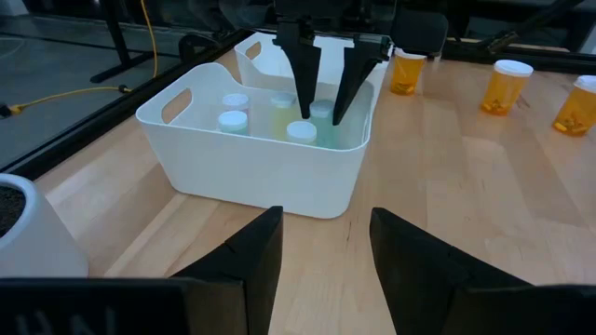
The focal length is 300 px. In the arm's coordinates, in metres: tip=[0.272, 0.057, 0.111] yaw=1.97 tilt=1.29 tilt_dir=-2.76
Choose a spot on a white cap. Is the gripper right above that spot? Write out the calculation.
White cap: pixel (512, 68)
Spot straight below the gripper: below the image
Error right in the image ≈ 0.271 m
Error up in the image ≈ 0.324 m
Image right, in the arm's axes = (cos(yaw), sin(yaw)) = (cos(1.97), sin(1.97)) = (-0.389, 0.921)
Image up, in the arm's axes = (-sin(yaw), cos(yaw)) = (-0.921, -0.389)
Move = error right · image right + error up · image up = 0.271 · (-0.389, 0.921) + 0.324 · (-0.921, -0.389) = (-0.404, 0.124) m
Goal = tip + move = (0.272, 0.057) + (-0.404, 0.124) = (-0.132, 0.181) m
Distance to move = √((-0.404)² + 0.124²) = 0.423 m
Lined up (within 0.02 m)? 0.423 ≥ 0.02, so no
